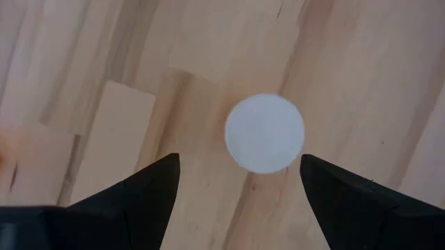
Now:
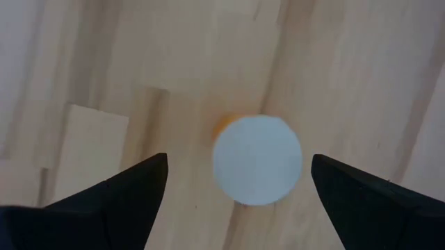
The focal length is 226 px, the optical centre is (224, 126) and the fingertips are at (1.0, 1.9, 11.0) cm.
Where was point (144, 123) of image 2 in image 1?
[169, 101]
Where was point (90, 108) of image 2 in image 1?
[123, 84]
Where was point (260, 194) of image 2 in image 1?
[268, 163]
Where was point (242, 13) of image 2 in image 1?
[266, 13]
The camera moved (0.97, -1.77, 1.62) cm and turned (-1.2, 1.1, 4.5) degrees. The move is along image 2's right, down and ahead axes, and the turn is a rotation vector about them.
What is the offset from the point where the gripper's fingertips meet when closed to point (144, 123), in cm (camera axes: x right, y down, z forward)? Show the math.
Same point in image 1: (169, 101)
Lens distortion: small
Corrected for the turn = (169, 101) rotated by (1.2, -1.1, -4.5) degrees = (162, 101)
Disparity in y = 101 - 123 = -22 px
Pixels from centre = 101 - 126 = -25 px
Depth = (focal length × move down - pixels from centre × move ahead) / disparity = (226 × (-1.77) - (-25) × 1.62) / (-22) = (-400.02 - (-40.5)) / (-22) = -359.52 / (-22) = 16.3 cm
Right of the camera = (x - centre x) × depth / focal length = (144 - 224) × 16.3 / 226 = -5.8 cm
Down from the camera = (y - centre y) × depth / focal length = (123 - 126) × 16.3 / 226 = -0.2 cm
Offset = (right, down, depth) - fingertips = (-5.8, -0.2, 16.3) - (1.0, 1.9, 11.0) = (-6.8, -2.1, 5.3) cm
Between the fingers? no
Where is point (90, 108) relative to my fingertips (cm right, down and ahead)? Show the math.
Same point in image 1: (123, 84)
Lens distortion: small
Corrected for the turn = (123, 84) rotated by (1.2, -1.1, -4.5) degrees = (114, 87)
Disparity in x = 114 - 90 = 24 px
Pixels from centre = 114 - 224 = -110 px
Depth = (focal length × move right - pixels from centre × move ahead) / disparity = (226 × 0.97 - (-110) × 1.62) / 24 = (219.22 - (-178.2)) / 24 = 397.42 / 24 = 16.6 cm
Right of the camera = (x - centre x) × depth / focal length = (90 - 224) × 16.6 / 226 = -9.8 cm
Down from the camera = (y - centre y) × depth / focal length = (108 - 126) × 16.6 / 226 = -1.3 cm
Offset = (right, down, depth) - fingertips = (-9.8, -1.3, 16.6) - (1.0, 1.9, 11.0) = (-10.8, -3.2, 5.6) cm
Between the fingers? no
